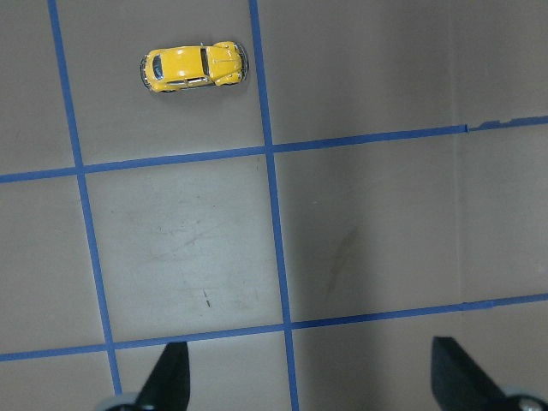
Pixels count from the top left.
Query: Wider than 0.03 metres? I mean the yellow beetle car.
A) Yes
B) No
Result: A
Query: How long is the yellow beetle car, measured along its longest visible side?
A) 0.129 metres
B) 0.224 metres
Result: A
